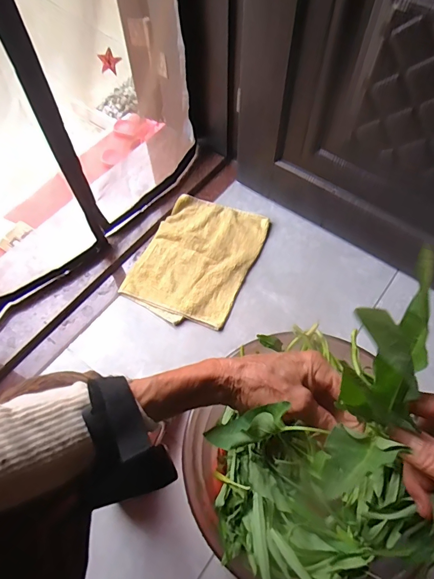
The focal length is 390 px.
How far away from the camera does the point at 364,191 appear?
812mm

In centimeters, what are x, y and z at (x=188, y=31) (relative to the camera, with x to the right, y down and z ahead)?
(-6.0, -54.4, 81.8)

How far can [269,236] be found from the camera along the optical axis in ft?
3.131

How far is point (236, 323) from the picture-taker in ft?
2.757

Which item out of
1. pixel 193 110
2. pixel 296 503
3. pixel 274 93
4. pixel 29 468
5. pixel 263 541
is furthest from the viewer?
pixel 193 110

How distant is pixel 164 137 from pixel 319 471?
0.987 m

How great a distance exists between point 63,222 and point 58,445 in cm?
80.9

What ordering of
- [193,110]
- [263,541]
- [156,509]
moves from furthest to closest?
[193,110]
[156,509]
[263,541]

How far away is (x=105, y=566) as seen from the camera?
64.3cm

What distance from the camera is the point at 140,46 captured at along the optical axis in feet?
3.276

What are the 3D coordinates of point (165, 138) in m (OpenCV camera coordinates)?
(-0.153, -0.453, 1.162)

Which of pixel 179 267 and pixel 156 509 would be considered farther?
pixel 179 267

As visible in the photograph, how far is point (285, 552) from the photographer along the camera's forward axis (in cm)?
45.5

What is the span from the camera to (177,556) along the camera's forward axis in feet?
2.154

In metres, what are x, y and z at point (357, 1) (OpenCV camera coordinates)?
(0.210, -0.432, 0.583)

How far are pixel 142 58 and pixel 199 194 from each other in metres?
0.388

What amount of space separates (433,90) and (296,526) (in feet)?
2.157

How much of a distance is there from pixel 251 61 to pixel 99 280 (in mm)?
556

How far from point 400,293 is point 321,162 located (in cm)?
34.1

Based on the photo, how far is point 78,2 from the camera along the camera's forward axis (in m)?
0.594

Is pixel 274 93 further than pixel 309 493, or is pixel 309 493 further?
pixel 274 93

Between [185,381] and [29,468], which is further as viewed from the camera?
[185,381]

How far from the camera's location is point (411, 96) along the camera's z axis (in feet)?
2.053
